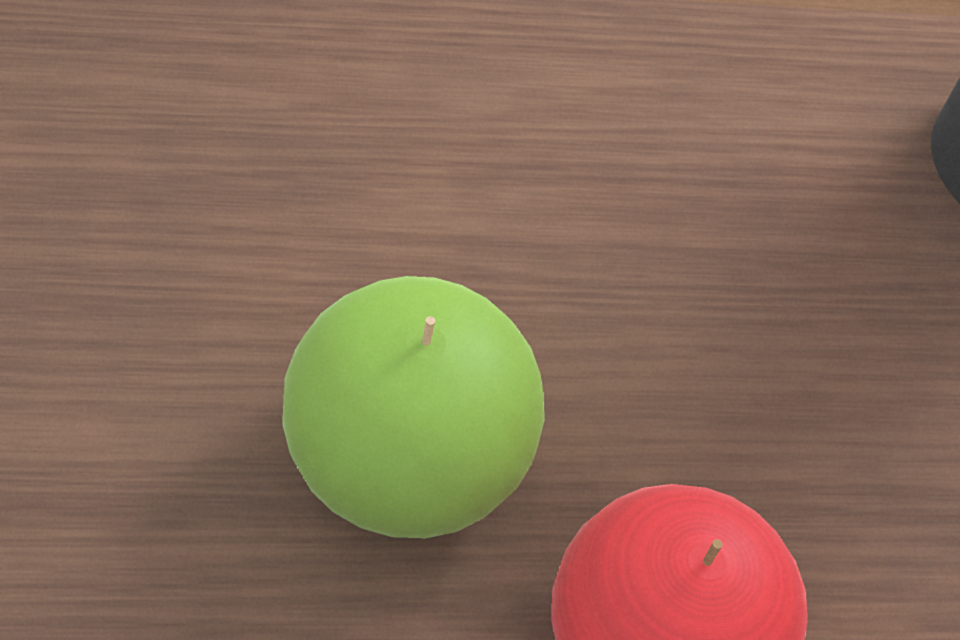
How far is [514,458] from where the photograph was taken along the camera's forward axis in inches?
16.87

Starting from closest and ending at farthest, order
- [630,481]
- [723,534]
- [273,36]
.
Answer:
[723,534]
[630,481]
[273,36]

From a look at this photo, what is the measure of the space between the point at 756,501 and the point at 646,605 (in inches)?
3.91

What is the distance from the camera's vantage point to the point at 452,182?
1.768 ft

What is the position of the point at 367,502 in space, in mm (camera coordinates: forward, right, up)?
(423, -30, -48)

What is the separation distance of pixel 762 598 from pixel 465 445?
8.5 cm

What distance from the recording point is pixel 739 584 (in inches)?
15.76

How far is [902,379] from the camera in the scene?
20.41 inches

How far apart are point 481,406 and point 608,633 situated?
6.7 centimetres

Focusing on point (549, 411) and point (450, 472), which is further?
point (549, 411)

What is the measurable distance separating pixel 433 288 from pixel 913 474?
17.1 centimetres

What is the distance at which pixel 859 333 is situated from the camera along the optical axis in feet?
1.727

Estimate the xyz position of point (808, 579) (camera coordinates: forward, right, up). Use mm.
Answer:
(473, 98, -77)

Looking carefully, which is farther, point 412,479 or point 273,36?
point 273,36

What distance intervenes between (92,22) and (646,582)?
0.957ft

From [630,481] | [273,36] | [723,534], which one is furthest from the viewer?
[273,36]

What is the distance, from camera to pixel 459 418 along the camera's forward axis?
41.5 centimetres

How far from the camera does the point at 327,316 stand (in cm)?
43.6

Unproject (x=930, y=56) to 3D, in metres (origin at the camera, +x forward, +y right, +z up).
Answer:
(0.604, 0.171, 0.100)

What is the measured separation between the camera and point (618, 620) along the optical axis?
400mm

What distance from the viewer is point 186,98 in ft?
1.784

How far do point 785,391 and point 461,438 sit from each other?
139mm
